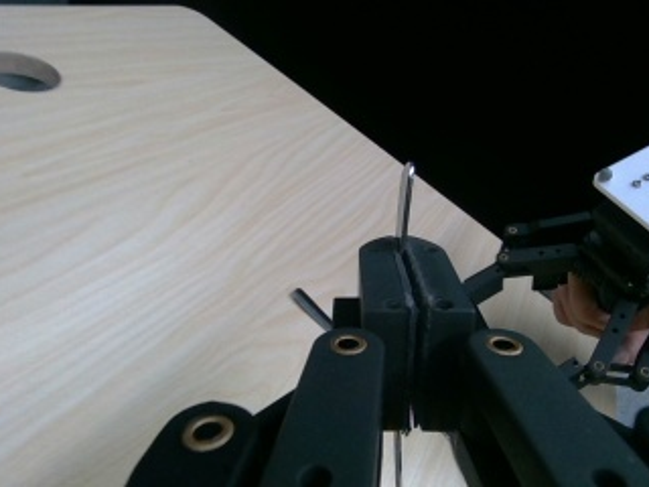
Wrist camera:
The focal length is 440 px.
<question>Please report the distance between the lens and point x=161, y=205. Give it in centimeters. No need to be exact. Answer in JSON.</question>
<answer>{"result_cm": 30}</answer>
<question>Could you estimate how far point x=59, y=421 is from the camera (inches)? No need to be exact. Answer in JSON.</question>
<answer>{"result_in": 8}</answer>
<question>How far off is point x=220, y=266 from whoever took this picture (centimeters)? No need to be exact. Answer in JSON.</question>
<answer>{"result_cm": 29}</answer>
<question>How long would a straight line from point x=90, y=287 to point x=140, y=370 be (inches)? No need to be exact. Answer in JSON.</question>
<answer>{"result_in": 2}</answer>
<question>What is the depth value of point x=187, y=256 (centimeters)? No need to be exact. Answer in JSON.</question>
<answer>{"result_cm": 28}</answer>
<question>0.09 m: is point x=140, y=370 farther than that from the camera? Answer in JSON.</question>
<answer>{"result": true}</answer>
